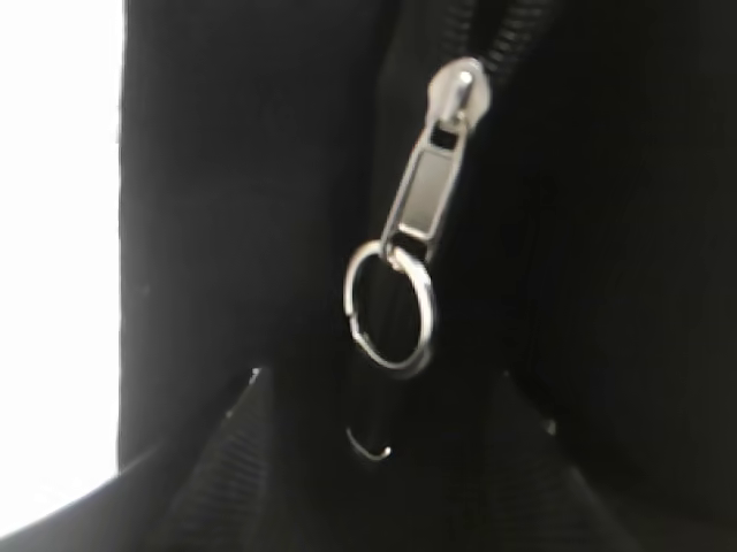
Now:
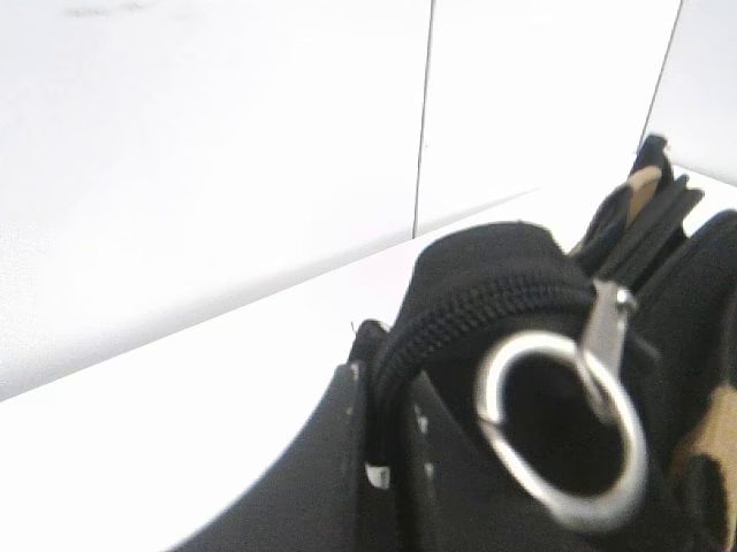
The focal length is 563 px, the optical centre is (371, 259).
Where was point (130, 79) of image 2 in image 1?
out of view
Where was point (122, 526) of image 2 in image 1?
out of view
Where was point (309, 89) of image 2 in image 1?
out of view
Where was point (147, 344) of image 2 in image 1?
out of view
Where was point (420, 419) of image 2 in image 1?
on the gripper
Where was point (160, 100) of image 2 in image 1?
out of view
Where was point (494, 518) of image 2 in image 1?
on the gripper
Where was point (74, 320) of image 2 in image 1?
out of view
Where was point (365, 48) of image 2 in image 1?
out of view
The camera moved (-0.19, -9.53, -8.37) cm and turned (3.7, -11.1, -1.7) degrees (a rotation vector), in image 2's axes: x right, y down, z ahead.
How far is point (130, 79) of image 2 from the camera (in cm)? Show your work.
Same point in image 1: out of view, so can't triangulate
Depth by eye ≈ 34.4 cm
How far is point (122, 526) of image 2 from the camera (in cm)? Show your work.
Same point in image 1: out of view, so can't triangulate
Depth by eye ≈ 29.7 cm
